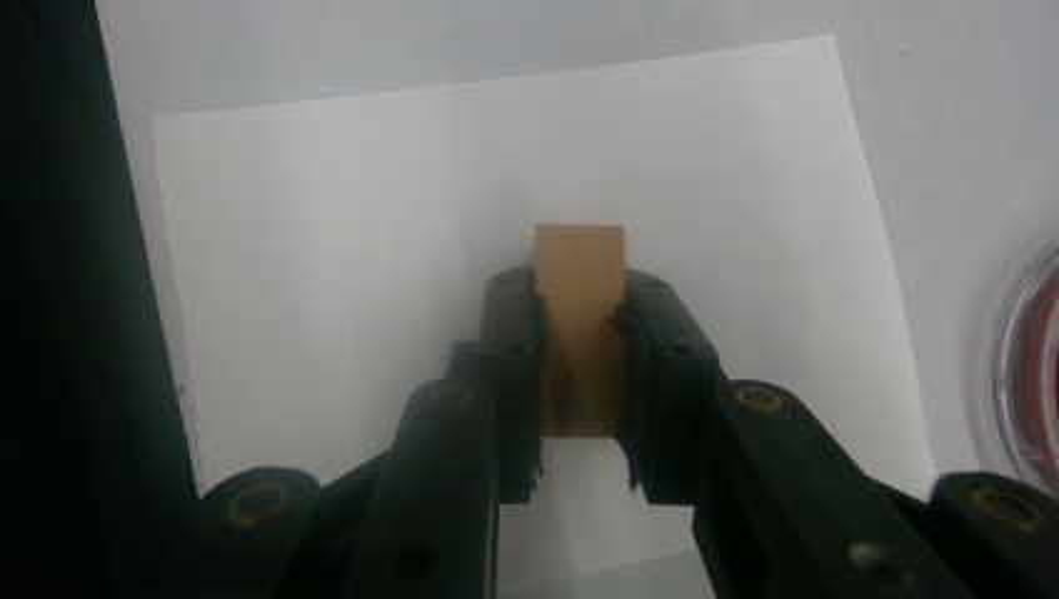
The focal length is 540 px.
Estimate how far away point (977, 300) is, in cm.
12.2
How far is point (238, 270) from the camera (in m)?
0.107
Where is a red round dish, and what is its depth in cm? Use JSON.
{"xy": [1030, 363], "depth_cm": 11.6}
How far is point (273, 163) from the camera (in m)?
0.109
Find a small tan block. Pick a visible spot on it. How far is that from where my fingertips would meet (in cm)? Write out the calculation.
Where the fingertips would meet: at (571, 341), depth ≈ 11.2 cm
Small tan block: at (578, 293), depth ≈ 9.1 cm
Forward = object depth − fingertip depth = 9.1 − 11.2 = -2.1 cm
Right of the fingertips ≈ 0.0 cm
Down from the fingertips ≈ -1.0 cm
Total distance = √(forward² + right² + down²) = √((-2.1)² + 0.0² + (-1.0)²) = 2.3 cm
